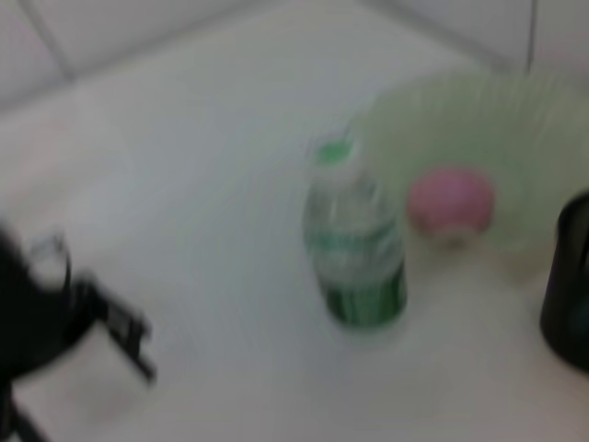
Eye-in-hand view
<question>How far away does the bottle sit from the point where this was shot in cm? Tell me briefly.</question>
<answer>About 31.8 centimeters.</answer>
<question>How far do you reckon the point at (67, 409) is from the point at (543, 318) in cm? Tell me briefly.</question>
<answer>Approximately 34.5 centimeters.</answer>
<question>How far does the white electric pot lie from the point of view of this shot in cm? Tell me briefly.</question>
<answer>I don't see the white electric pot anywhere in the frame.</answer>
